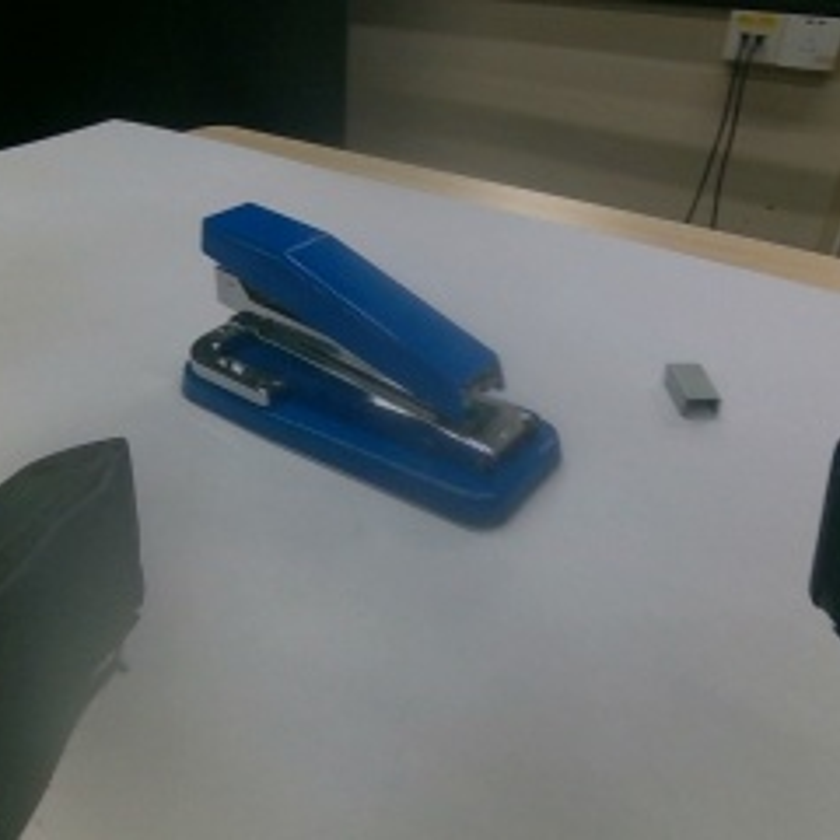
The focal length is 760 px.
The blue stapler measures 5.9 centimeters across.
